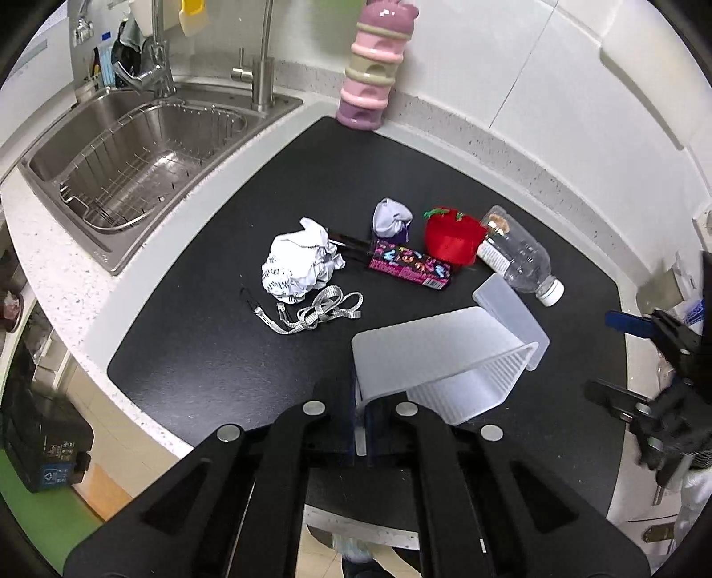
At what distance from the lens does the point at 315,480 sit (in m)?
0.163

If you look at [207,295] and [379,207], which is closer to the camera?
[207,295]

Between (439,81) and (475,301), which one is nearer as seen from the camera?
(475,301)

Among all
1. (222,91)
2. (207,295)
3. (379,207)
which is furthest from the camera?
(222,91)

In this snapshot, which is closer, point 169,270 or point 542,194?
point 169,270

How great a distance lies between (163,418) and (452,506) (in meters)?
0.211

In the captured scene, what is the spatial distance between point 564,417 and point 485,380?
219 millimetres

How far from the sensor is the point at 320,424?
7.3cm

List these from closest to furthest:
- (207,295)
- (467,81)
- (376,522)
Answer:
(376,522) → (207,295) → (467,81)

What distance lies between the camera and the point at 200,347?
19.0 cm

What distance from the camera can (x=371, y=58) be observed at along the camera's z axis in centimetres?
26.8

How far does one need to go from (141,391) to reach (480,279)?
1.141 ft

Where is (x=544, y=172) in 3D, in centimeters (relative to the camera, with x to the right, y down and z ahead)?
(33.4, -20.3, 36.5)

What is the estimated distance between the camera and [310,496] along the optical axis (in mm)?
156

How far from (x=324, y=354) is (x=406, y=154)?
0.308m

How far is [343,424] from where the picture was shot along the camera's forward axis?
73 mm

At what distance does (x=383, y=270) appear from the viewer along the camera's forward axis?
251 millimetres

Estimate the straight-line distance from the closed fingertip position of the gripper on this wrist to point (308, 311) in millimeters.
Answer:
90

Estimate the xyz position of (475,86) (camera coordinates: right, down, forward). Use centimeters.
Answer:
(19.0, -31.9, 31.4)

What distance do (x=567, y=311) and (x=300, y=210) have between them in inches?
14.47

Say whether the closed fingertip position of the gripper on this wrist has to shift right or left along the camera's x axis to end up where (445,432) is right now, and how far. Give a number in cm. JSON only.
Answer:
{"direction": "right", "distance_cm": 2.5}

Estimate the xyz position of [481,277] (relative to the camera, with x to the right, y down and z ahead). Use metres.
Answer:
(0.140, -0.012, 0.282)

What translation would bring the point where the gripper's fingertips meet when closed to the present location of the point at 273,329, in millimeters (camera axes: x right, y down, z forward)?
(-64, -2, 79)

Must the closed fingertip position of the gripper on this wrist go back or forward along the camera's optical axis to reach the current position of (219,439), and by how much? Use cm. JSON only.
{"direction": "back", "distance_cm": 7.1}

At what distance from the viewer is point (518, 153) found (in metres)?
0.366

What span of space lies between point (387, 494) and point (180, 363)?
192 millimetres

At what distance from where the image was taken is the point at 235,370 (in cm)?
18.9
